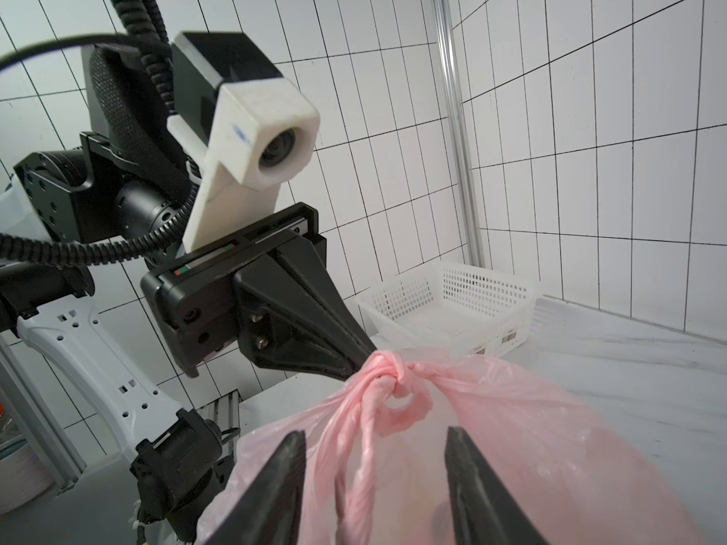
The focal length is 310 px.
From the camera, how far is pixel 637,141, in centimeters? roughly 49.4 cm
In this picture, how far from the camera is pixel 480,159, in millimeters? roughly 810 mm
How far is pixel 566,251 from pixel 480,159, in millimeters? roughly 314 mm
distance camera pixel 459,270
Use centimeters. roughly 74.5 cm
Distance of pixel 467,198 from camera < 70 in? yep
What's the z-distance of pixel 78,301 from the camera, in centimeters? roughly 36.2 cm
